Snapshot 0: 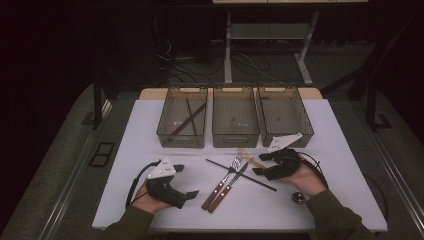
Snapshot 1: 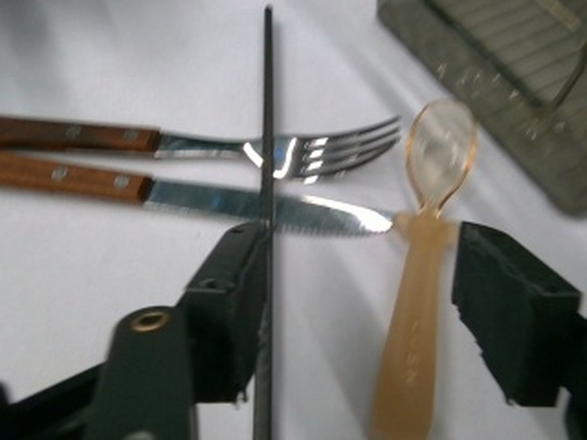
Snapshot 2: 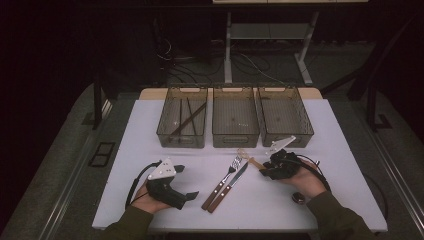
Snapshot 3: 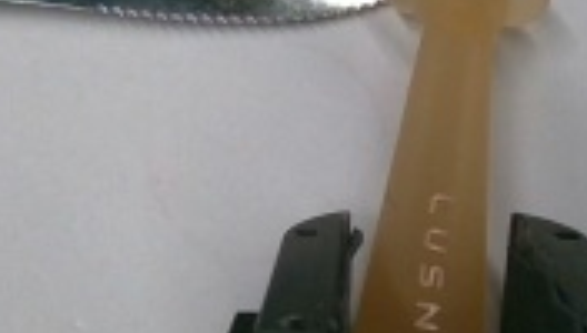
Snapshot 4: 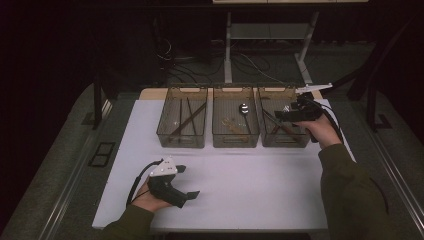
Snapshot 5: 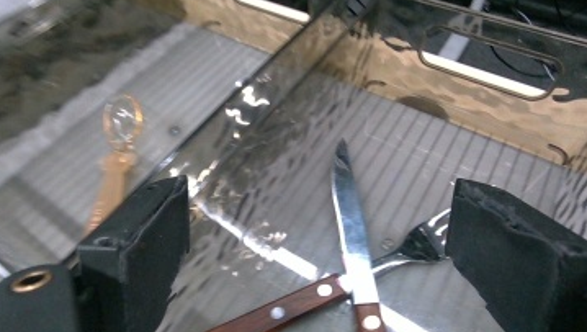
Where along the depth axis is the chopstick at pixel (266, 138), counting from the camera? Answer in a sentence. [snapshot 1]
Along the camera's viewing axis, the chopstick at pixel (266, 138) is 178 mm out.
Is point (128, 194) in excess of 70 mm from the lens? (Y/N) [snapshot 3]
Y
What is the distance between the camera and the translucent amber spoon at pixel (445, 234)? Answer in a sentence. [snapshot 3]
Looking through the camera, the translucent amber spoon at pixel (445, 234) is about 85 mm away.
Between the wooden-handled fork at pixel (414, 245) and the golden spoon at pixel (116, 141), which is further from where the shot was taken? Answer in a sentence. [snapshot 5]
Between the golden spoon at pixel (116, 141) and the wooden-handled fork at pixel (414, 245), the more distant from the lens is the golden spoon.
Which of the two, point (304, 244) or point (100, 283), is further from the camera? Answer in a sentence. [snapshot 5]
Ranking point (304, 244) and point (100, 283) by depth, the farther comes out as point (304, 244).
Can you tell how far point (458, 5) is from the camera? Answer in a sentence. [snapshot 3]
The distance from the camera to point (458, 5) is 100 mm.
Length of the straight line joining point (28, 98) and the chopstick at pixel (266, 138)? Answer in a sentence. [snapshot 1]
The distance of point (28, 98) from the chopstick at pixel (266, 138) is about 128 mm.
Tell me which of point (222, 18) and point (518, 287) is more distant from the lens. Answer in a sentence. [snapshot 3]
As for point (222, 18) and point (518, 287), the farther away is point (222, 18).
